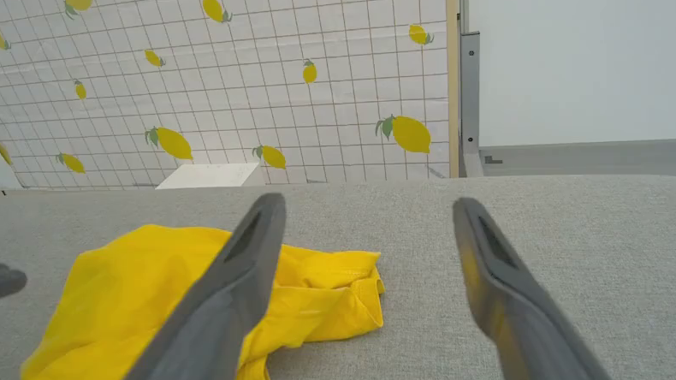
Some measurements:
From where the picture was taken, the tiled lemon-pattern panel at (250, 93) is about 95 centimetres away.
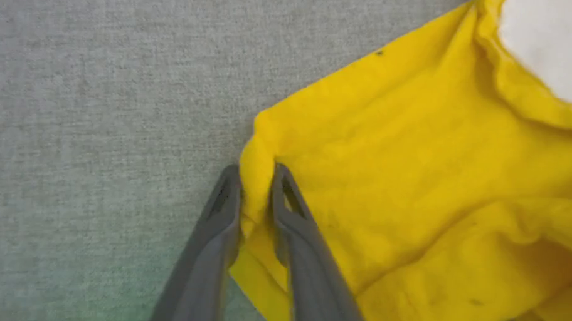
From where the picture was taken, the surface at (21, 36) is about 9 centimetres away.
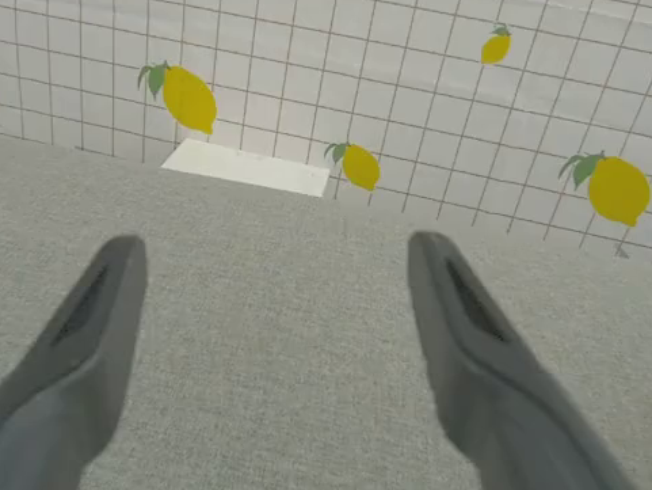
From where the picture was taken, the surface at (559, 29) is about 83 centimetres away.
